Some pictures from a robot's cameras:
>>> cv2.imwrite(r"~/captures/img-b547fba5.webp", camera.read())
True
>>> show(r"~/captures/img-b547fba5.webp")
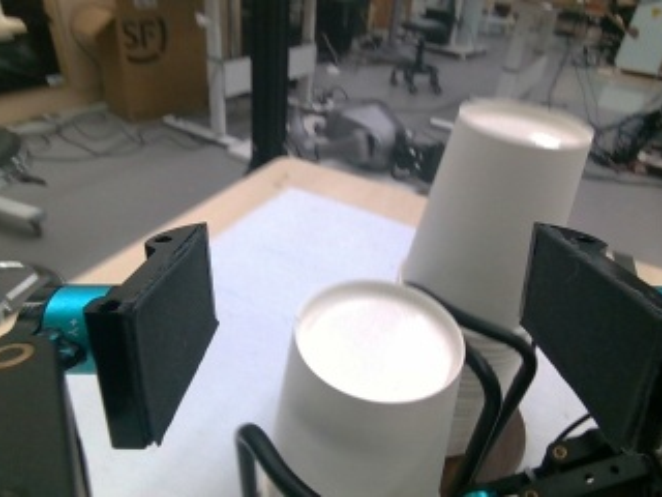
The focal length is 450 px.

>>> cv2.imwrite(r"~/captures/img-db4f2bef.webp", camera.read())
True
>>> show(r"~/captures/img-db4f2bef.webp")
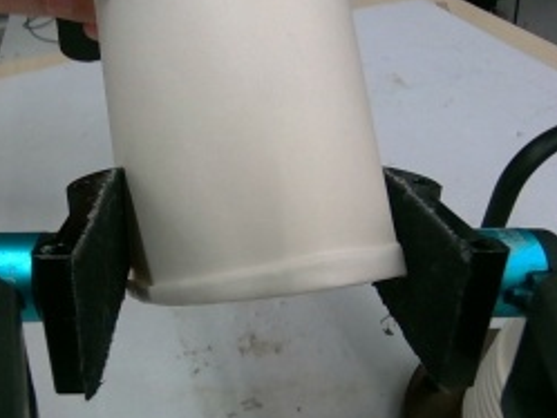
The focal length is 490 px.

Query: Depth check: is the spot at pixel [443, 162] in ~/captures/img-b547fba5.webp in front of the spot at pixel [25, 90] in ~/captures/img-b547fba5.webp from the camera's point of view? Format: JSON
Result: {"estimate": true}
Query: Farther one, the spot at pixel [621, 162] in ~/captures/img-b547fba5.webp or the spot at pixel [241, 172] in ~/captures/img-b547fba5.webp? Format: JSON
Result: {"estimate": "spot at pixel [621, 162] in ~/captures/img-b547fba5.webp"}
